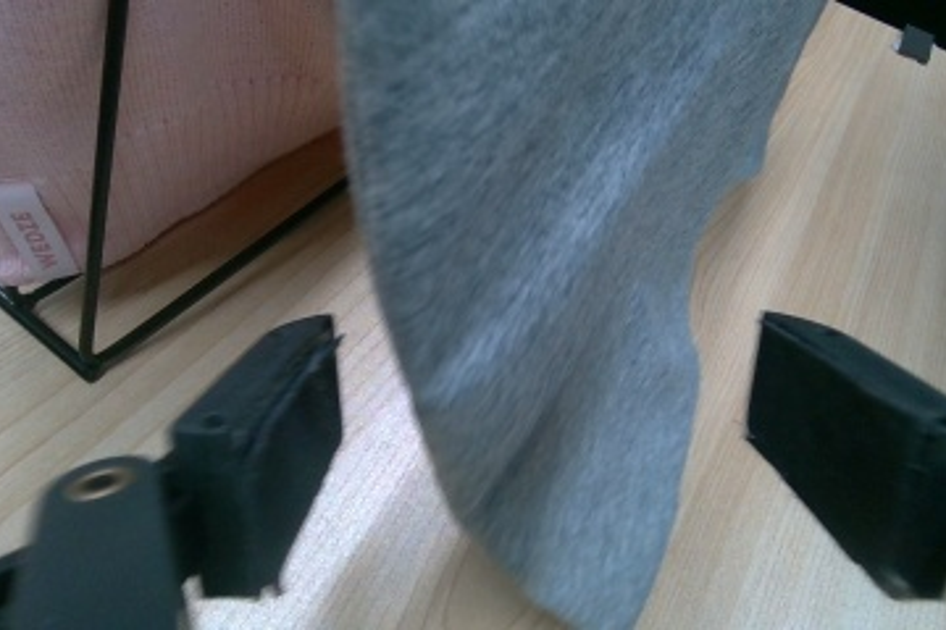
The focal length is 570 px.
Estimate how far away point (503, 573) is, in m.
0.16
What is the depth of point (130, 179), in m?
0.16
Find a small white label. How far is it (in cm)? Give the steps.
Pixel: (14, 200)
Endpoints: (12, 239), (51, 217)
Span in pixels = √((51 − 12)² + (239 − 217)²) = 45 px
Actual span ≈ 1.2 cm
Distance = focal length × actual span ÷ span in pixels = 570 × 1.2 ÷ 45 = 15.2 cm
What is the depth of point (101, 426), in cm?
16.0
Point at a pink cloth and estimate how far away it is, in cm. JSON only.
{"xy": [229, 61], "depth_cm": 15.5}
